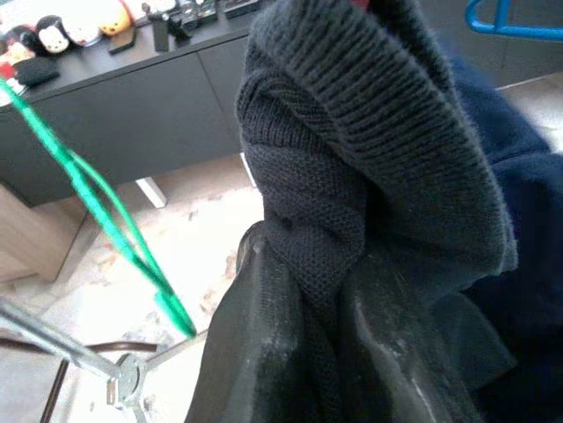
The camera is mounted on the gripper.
[INFO] 3D distance between the surface at [357, 241] and the surface at [16, 231]: 131.0 centimetres
[INFO] range to the surface at [462, 193]: 6.3 centimetres
[INFO] depth reading for the surface at [16, 231]: 107.2 centimetres
[INFO] true distance the surface at [151, 61] to the surface at [462, 193]: 91.9 centimetres
[INFO] the surface at [263, 68] z-depth: 6.5 centimetres
[INFO] camera-to-surface at [151, 61] distance: 83.6 centimetres
